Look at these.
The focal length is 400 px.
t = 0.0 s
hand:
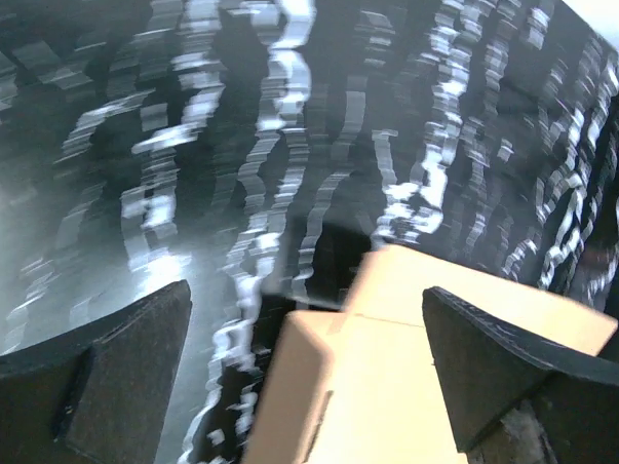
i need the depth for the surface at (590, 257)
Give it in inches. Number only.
17

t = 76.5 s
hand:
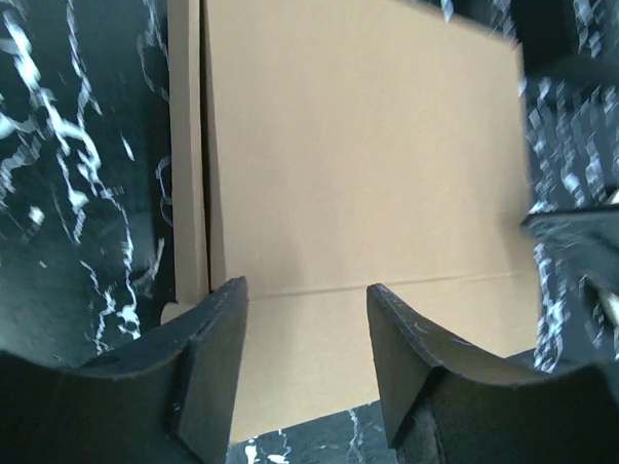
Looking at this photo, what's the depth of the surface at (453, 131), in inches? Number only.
10

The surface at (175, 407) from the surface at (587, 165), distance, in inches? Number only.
22

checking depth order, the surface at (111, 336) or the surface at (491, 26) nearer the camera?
surface at (111, 336)

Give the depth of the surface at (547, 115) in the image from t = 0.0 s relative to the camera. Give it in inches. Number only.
14

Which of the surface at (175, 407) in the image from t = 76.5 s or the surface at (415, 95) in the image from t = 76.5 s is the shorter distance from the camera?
surface at (175, 407) in the image from t = 76.5 s

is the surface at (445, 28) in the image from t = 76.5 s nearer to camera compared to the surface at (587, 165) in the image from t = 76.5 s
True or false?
True

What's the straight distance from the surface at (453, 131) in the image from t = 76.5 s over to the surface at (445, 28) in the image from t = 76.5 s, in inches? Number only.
3

